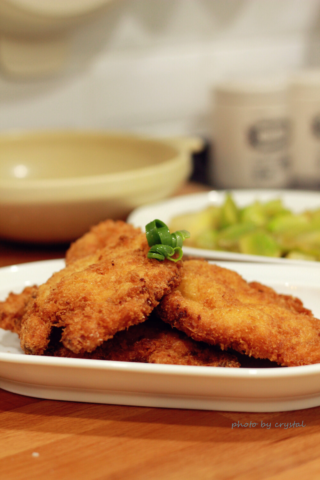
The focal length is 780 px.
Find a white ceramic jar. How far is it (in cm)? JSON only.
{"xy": [251, 135], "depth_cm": 100.2}
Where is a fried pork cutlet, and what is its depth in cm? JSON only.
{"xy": [152, 348], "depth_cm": 53.0}
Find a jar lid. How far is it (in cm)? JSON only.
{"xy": [252, 92], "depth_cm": 98.5}
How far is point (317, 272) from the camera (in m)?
0.633
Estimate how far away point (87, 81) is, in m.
1.014
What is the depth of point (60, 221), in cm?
73.1
